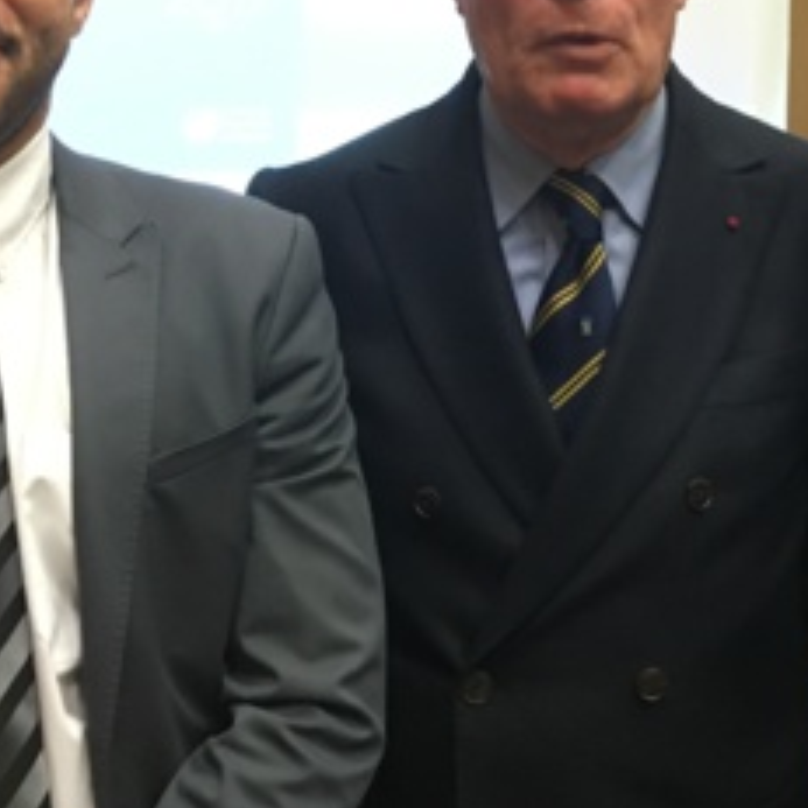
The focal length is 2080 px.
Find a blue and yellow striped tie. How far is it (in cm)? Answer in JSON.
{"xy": [575, 299], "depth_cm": 127.4}
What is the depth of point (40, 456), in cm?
111.6
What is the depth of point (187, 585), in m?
1.133
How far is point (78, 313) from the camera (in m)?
1.141
